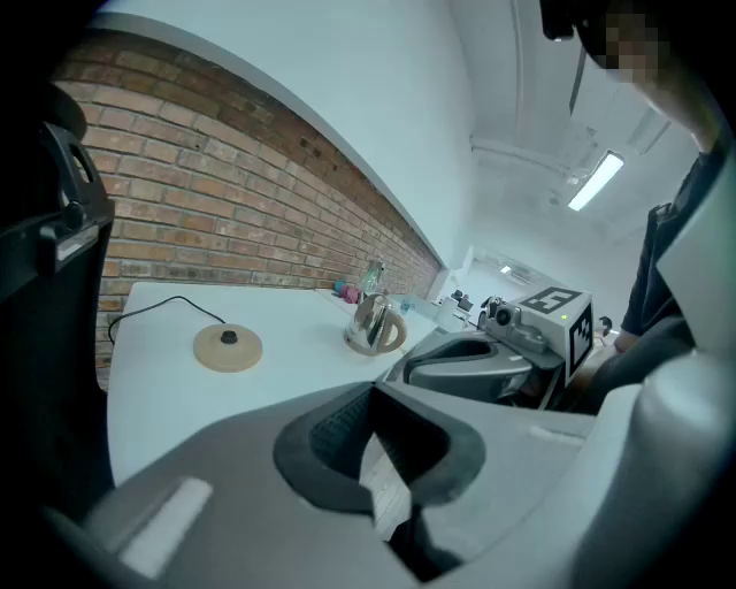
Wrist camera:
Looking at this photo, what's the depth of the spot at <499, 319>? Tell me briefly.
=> The camera is separated from the spot at <499, 319> by 16 cm.
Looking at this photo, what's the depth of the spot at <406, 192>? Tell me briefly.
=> The camera is separated from the spot at <406, 192> by 102 cm.
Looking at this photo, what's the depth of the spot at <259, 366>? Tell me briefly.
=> The camera is separated from the spot at <259, 366> by 33 cm.
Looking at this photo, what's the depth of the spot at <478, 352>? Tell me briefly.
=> The camera is separated from the spot at <478, 352> by 15 cm.
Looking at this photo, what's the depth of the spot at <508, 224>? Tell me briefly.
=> The camera is separated from the spot at <508, 224> by 229 cm.
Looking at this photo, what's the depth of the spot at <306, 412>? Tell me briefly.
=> The camera is separated from the spot at <306, 412> by 7 cm.
